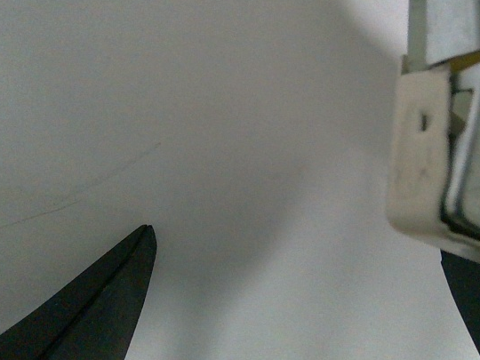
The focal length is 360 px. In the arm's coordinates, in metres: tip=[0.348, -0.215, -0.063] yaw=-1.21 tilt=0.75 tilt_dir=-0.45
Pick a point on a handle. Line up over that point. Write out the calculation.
Handle: pixel (419, 158)
Spot straight below the gripper: (248, 214)
Offset right in the image ≈ -0.013 m (measured in the arm's xy plane; from this camera angle, the point appears right of the landing spot)
Offset up in the image ≈ 0.023 m
Image right, in the arm's axes = (cos(yaw), sin(yaw)) = (cos(-1.21), sin(-1.21)) = (0.353, -0.936)
Image up, in the arm's axes = (-sin(yaw), cos(yaw)) = (0.936, 0.353)
Move = offset right · image right + offset up · image up = -0.013 · (0.353, -0.936) + 0.023 · (0.936, 0.353) = (0.017, 0.020) m
New position = tip + move = (0.348, -0.215) + (0.017, 0.020) = (0.365, -0.195) m
Distance to move = √(0.017² + 0.020²) = 0.026 m
Lined up already (within 0.02 m)? 0.026 ≥ 0.02, so no
